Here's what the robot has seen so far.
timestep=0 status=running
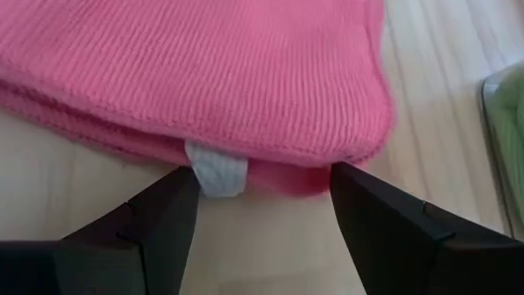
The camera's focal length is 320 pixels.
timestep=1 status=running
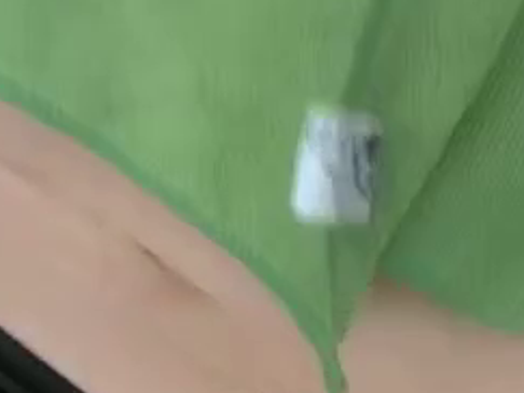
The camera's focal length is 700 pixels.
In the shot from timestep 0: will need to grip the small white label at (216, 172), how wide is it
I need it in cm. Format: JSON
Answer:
{"answer_cm": 1.9}
